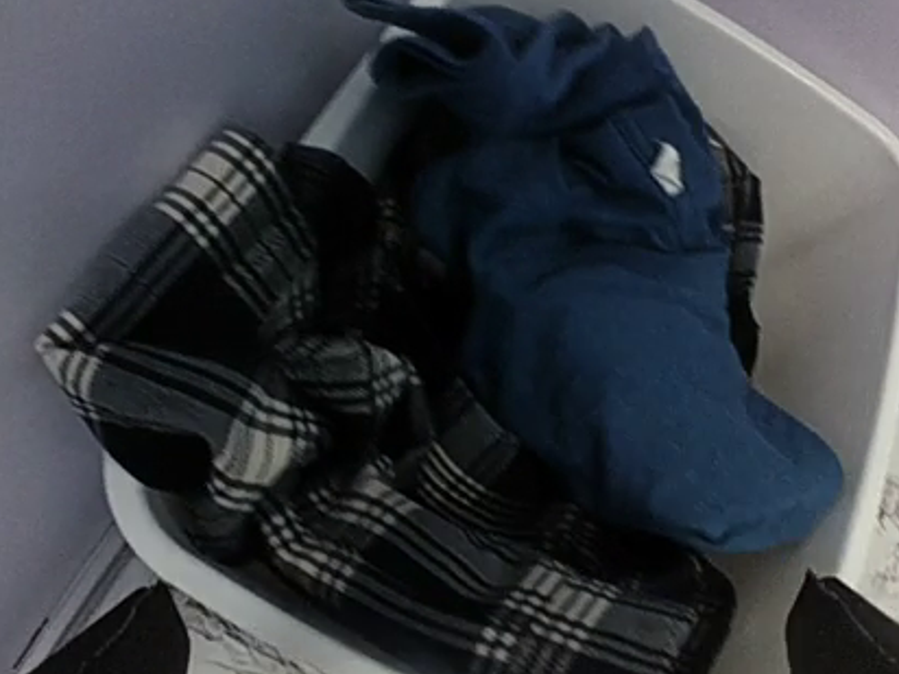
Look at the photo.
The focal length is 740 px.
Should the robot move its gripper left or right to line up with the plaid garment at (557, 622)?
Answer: right
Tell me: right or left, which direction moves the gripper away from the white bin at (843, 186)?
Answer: left
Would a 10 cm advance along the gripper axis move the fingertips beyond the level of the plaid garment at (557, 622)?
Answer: yes
